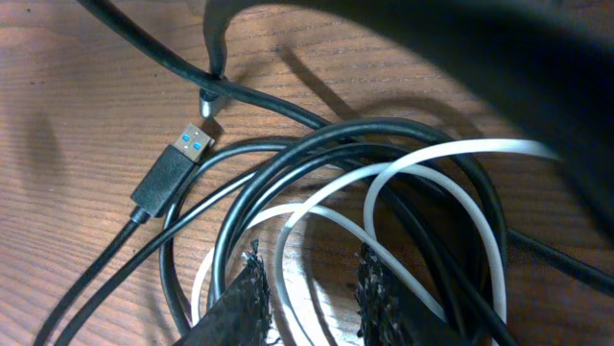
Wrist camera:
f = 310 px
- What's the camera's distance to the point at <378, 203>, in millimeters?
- Its depth is about 107 millimeters.
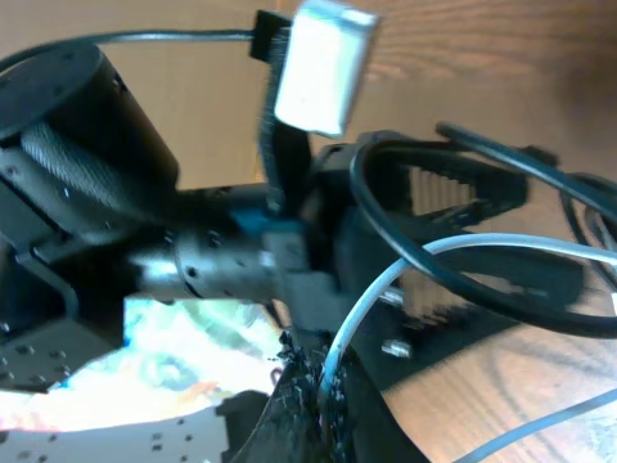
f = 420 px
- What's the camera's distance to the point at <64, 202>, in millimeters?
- Its depth is about 154 millimeters.
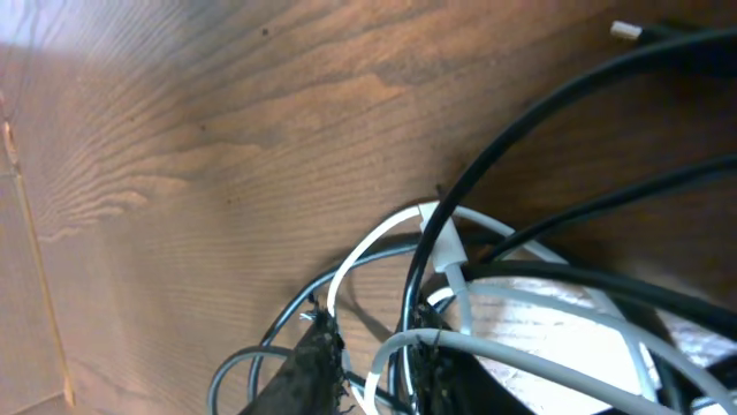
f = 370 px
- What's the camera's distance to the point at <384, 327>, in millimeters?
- Its depth is about 155 millimeters.
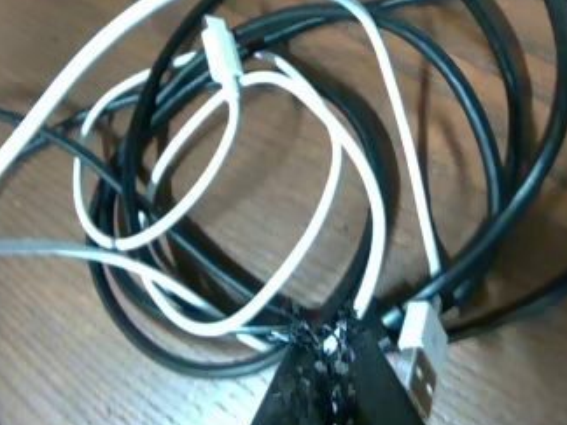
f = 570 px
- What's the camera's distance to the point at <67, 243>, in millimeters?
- Its depth is about 205 millimeters.
